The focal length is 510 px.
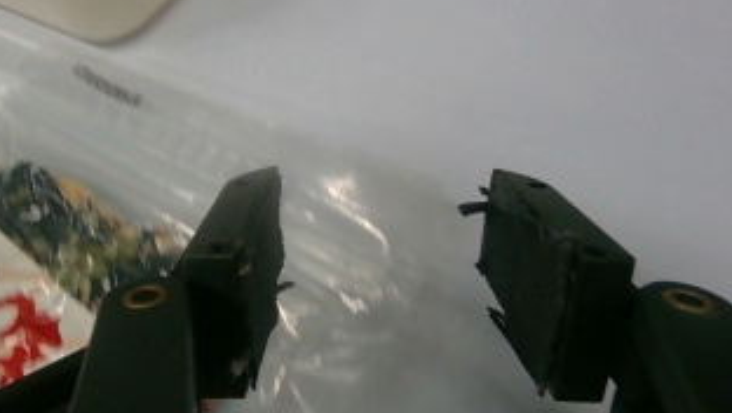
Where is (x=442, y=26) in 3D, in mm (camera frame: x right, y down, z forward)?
(31, -73, 208)

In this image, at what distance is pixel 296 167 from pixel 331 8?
84 millimetres

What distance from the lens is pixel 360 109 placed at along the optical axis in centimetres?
19.1

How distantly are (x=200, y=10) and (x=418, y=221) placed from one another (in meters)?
0.147

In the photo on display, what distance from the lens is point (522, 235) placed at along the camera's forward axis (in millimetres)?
88

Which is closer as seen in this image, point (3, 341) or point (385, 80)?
point (3, 341)

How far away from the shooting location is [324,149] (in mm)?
183

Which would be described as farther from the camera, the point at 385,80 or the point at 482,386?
the point at 385,80

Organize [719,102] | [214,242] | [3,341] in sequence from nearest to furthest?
[214,242] → [3,341] → [719,102]

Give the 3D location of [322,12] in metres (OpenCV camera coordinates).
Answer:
(-0.019, -0.085, 0.219)

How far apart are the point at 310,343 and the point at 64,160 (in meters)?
0.122

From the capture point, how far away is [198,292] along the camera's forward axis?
0.073m

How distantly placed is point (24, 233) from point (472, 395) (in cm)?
14.3

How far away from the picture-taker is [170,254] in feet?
0.528

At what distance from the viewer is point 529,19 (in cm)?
20.5

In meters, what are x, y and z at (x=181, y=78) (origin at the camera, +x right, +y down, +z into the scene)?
(-0.077, -0.054, 0.207)

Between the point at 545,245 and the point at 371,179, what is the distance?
99mm

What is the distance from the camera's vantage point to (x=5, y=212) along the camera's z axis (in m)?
0.159

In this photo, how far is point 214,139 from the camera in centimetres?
18.9

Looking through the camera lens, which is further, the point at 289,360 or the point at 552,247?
the point at 289,360

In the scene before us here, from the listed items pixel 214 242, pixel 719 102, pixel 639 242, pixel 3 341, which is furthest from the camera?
pixel 719 102

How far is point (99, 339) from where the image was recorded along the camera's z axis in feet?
0.196

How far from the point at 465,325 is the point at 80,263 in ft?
0.377
